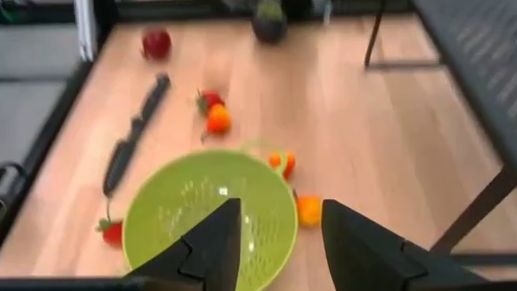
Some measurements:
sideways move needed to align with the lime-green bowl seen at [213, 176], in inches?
2.1 inches left

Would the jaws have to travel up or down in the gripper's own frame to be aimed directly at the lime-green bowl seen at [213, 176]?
down

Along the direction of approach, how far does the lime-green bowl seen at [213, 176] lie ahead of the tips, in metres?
0.209 metres

